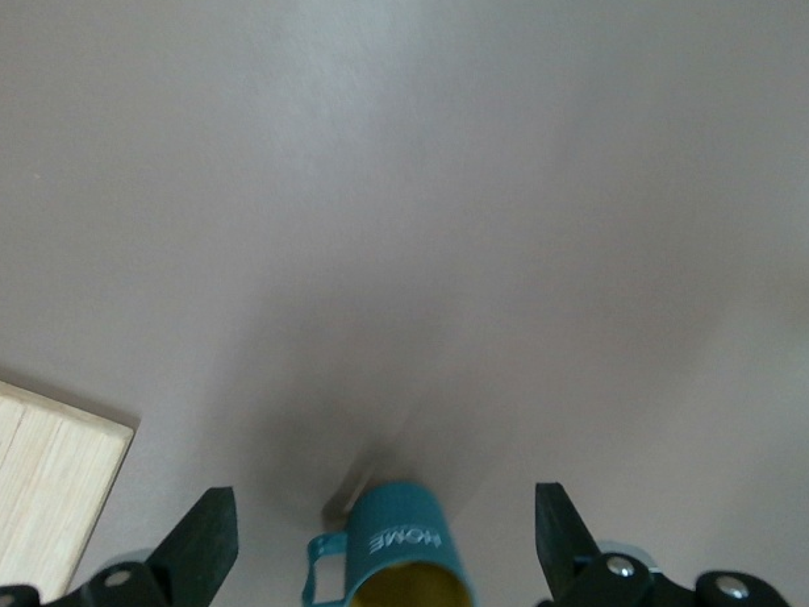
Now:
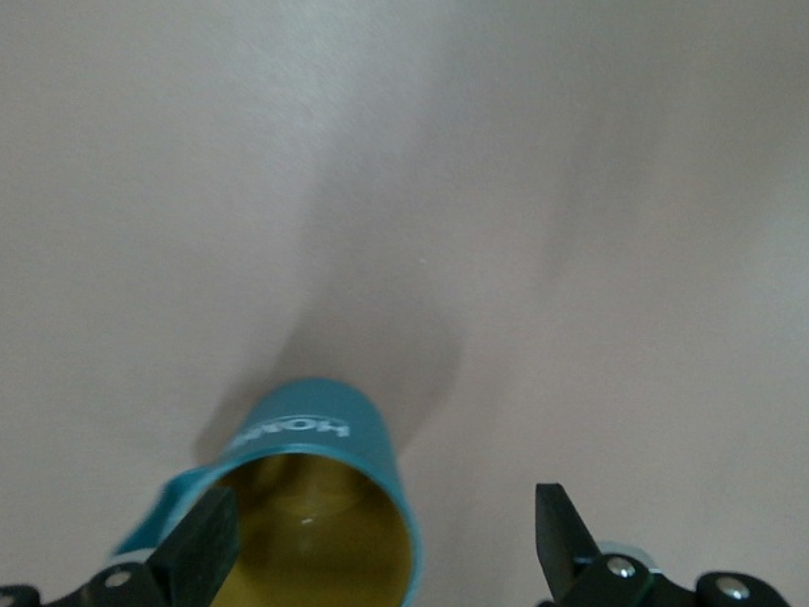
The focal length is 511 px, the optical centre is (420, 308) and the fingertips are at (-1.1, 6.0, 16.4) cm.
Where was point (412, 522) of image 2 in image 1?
[470, 584]
